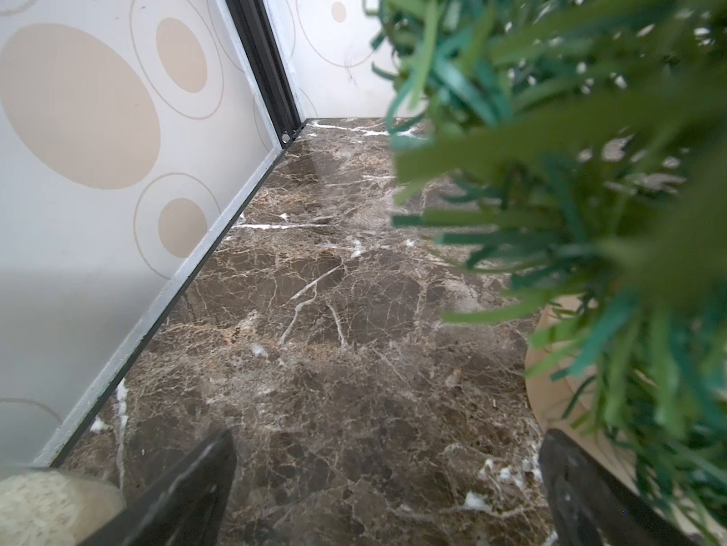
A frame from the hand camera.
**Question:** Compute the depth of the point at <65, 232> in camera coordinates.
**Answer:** ~0.244 metres

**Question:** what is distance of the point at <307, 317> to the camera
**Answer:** ~0.218 metres

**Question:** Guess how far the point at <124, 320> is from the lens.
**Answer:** ~0.290 metres

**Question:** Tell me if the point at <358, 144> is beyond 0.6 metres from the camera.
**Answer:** No

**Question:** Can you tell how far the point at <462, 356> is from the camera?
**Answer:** ~0.180 metres

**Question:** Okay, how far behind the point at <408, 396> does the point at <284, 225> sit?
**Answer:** ~0.115 metres

